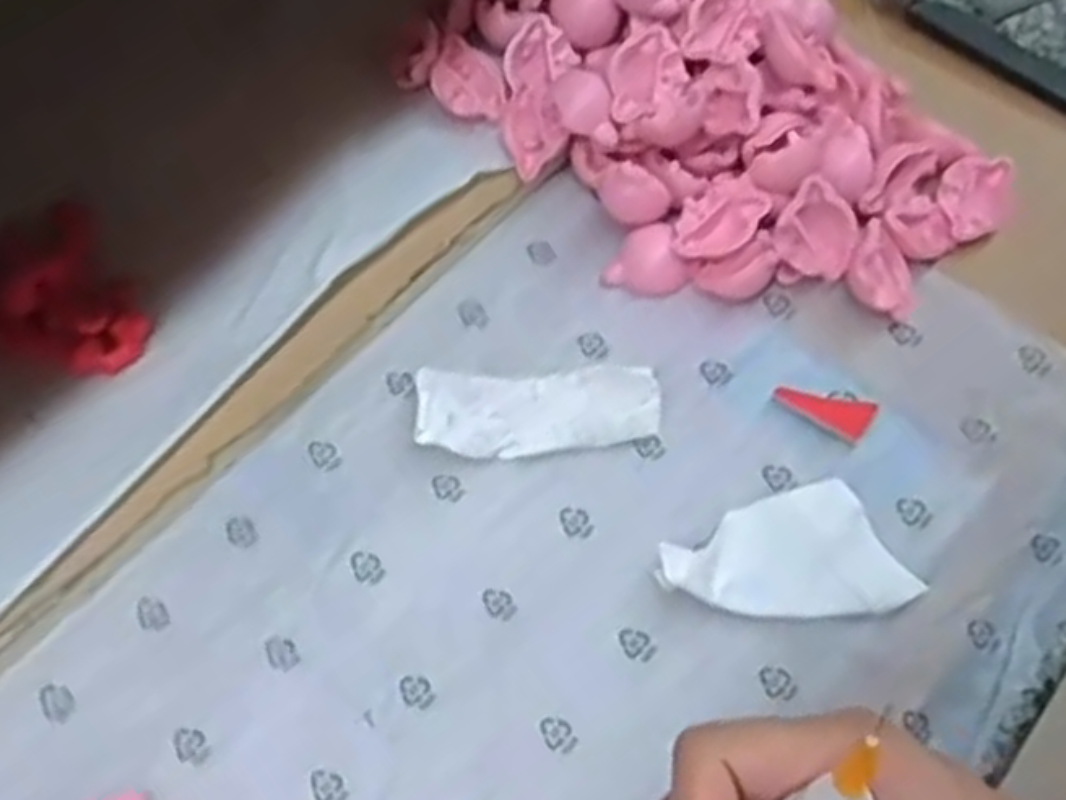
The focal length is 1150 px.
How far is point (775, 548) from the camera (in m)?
0.37
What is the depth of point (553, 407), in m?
0.39
